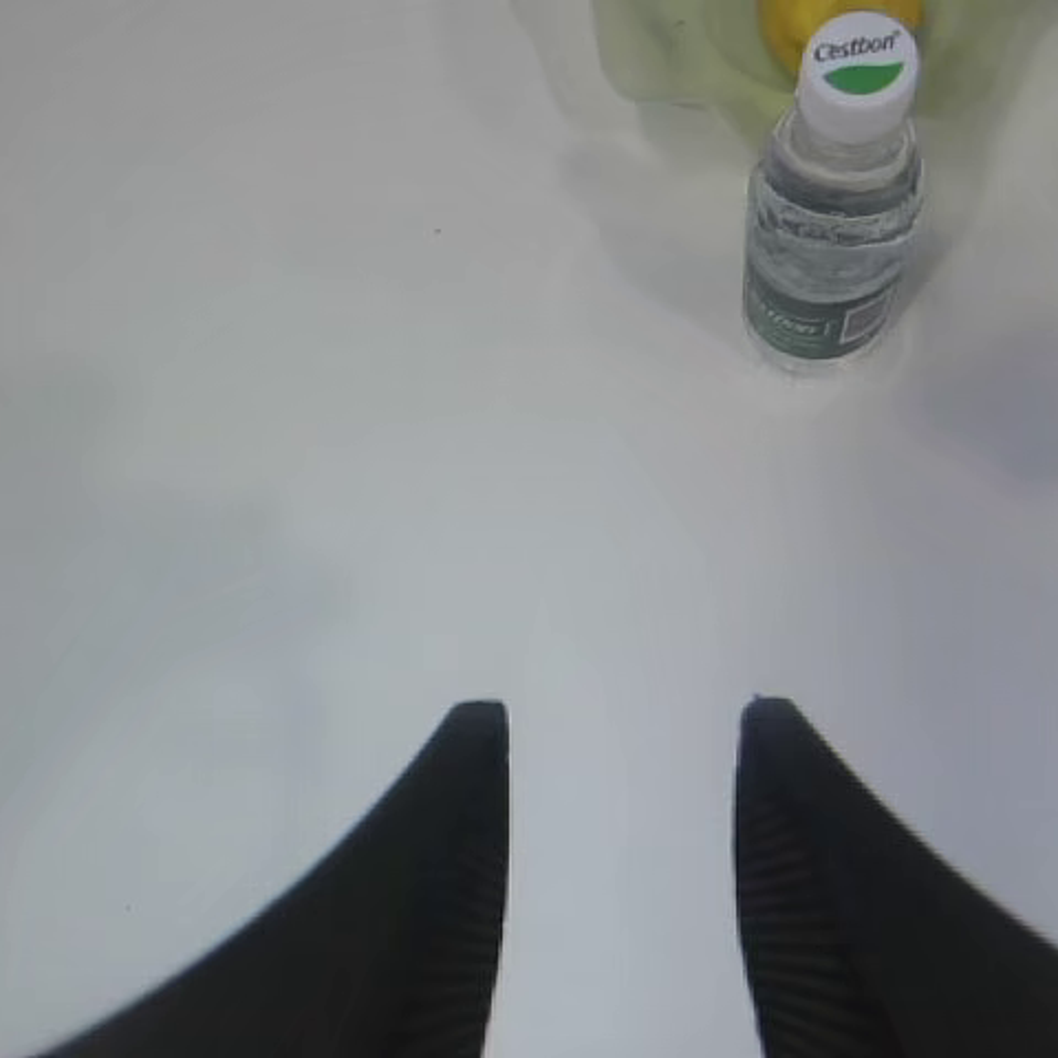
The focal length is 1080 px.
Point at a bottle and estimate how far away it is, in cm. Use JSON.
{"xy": [836, 181], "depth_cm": 32.9}
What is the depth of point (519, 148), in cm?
50.6
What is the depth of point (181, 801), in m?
0.446
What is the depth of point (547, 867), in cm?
42.1
